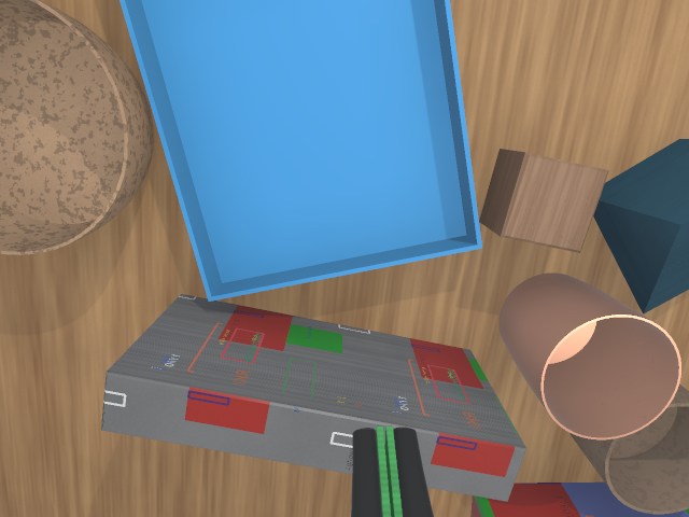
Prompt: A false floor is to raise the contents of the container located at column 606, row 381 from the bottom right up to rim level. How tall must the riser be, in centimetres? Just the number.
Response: 6.2

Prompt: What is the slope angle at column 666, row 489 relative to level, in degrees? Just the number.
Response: 90

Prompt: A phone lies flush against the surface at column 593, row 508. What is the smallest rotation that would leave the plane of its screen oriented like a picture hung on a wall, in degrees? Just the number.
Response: 0

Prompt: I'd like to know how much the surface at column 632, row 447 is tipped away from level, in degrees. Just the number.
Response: 0

